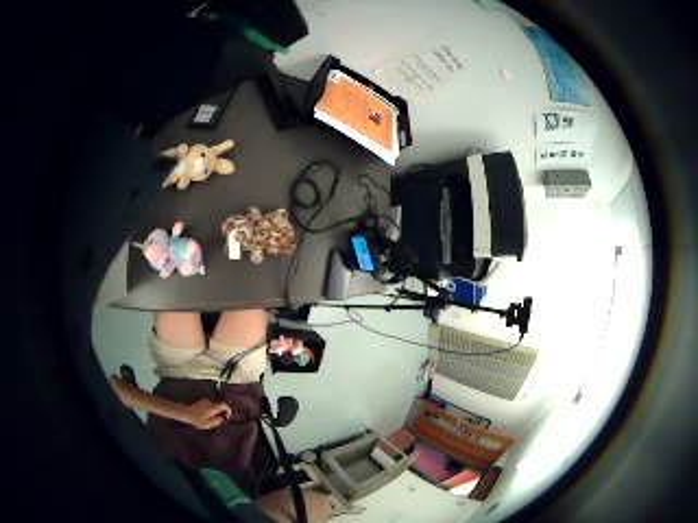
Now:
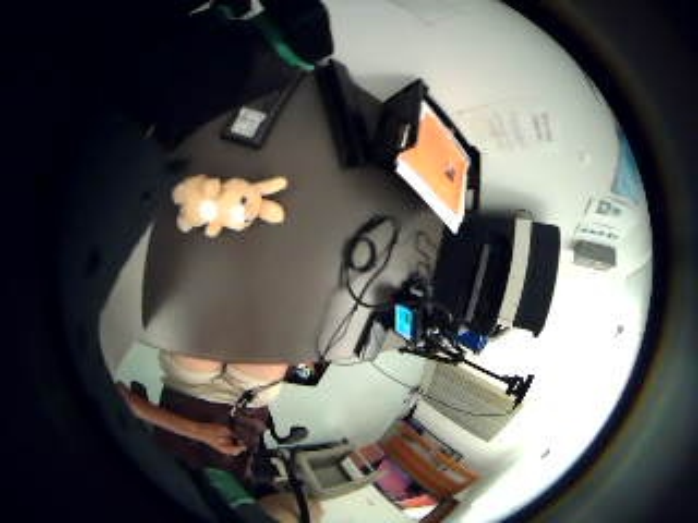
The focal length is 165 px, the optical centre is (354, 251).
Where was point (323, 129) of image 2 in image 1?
[261, 107]
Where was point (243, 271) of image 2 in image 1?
[206, 216]
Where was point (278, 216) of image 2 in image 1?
[229, 168]
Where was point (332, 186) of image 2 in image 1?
[273, 144]
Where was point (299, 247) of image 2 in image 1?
[251, 191]
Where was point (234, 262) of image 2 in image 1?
[199, 210]
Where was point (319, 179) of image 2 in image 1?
[261, 141]
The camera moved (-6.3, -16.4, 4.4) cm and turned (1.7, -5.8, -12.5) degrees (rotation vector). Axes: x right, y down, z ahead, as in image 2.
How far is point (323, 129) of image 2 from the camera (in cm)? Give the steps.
Same point in image 1: (261, 107)
Lens distortion: too large to triangulate
Depth by eye ≈ 29.7 cm
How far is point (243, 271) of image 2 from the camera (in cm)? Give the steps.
Same point in image 1: (206, 216)
Lens distortion: too large to triangulate
Depth by eye ≈ 25.5 cm
